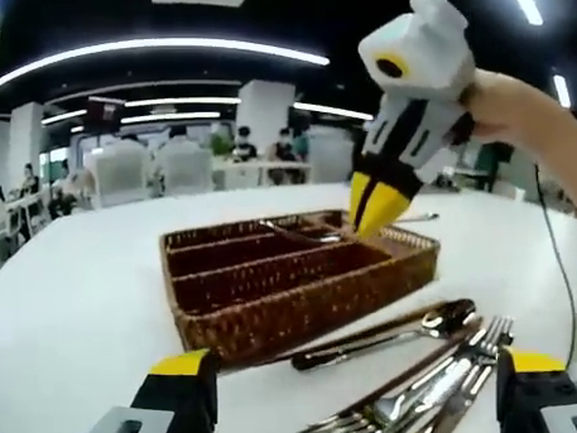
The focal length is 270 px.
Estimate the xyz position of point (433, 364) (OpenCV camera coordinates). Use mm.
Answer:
(117, 124, 174)

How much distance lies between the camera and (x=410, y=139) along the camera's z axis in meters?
0.191

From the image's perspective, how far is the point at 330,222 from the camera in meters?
0.526

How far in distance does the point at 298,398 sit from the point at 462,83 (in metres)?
0.262

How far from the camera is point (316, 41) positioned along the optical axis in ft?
10.224

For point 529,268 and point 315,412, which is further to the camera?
point 529,268

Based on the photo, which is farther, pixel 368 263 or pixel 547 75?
pixel 547 75

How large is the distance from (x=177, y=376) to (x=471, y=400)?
19.4 cm

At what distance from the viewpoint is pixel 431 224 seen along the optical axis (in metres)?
0.605

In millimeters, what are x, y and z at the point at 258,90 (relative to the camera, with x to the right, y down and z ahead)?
(-584, -2089, 4107)

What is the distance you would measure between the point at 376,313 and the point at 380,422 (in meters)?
0.139

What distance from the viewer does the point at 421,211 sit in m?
0.755

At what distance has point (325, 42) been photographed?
314.6 centimetres

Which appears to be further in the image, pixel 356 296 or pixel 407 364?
pixel 356 296

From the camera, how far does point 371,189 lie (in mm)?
212

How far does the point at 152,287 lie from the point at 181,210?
0.499m

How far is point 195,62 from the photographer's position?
3.680 metres
